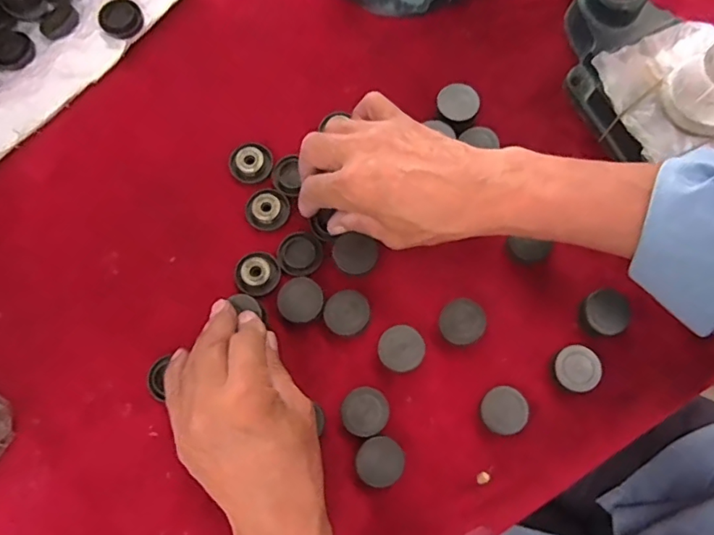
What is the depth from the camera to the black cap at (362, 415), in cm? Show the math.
Edge pixels: (365, 386), (365, 438)
True size across the view ≈ 3.6 cm
Size in pixels = 438 - 386 = 52 px
Focal length ≈ 520 px
Depth = focal length · true size / size in pixels = 520 · 3.6 / 52 = 36.0 cm
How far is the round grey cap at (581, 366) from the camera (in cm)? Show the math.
Edge pixels: (553, 369), (603, 369)
True size across the view ≈ 3.6 cm
Size in pixels = 603 - 553 = 50 px
Depth = focal length · true size / size in pixels = 520 · 3.6 / 50 = 37.4 cm
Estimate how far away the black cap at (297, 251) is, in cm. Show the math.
Edge pixels: (277, 254), (323, 254)
True size across the view ≈ 3.5 cm
Size in pixels = 323 - 277 = 46 px
Depth = focal length · true size / size in pixels = 520 · 3.5 / 46 = 39.6 cm
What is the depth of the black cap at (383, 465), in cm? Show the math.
Edge pixels: (379, 435), (379, 489)
True size across the view ≈ 3.6 cm
Size in pixels = 489 - 435 = 54 px
Depth = focal length · true size / size in pixels = 520 · 3.6 / 54 = 34.7 cm
